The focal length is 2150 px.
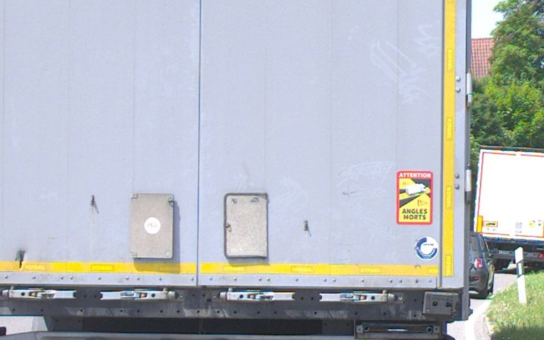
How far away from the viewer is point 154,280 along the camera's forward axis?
33.1ft

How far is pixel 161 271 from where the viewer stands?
10.0 metres

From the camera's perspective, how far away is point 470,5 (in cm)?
1000

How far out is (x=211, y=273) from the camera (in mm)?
10075

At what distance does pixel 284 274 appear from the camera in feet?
32.9

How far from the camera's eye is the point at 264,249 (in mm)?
10312

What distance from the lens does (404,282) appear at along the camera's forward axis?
32.8 feet
